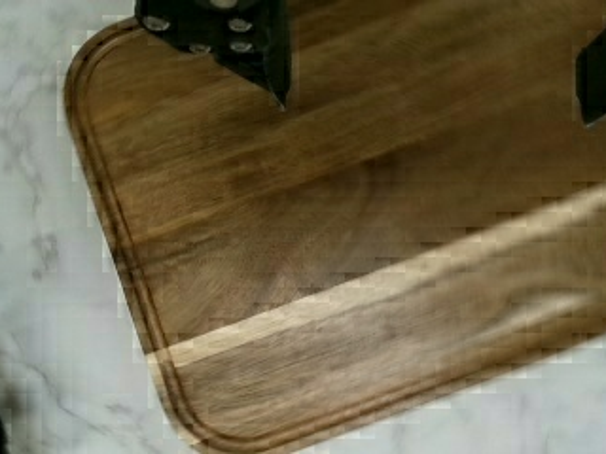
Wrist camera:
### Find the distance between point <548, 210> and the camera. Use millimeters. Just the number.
387

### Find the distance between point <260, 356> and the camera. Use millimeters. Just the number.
380

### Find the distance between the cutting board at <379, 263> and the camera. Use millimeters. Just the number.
384

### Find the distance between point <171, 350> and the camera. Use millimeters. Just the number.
381

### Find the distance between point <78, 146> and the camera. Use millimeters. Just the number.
398

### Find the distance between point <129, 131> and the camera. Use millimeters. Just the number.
398

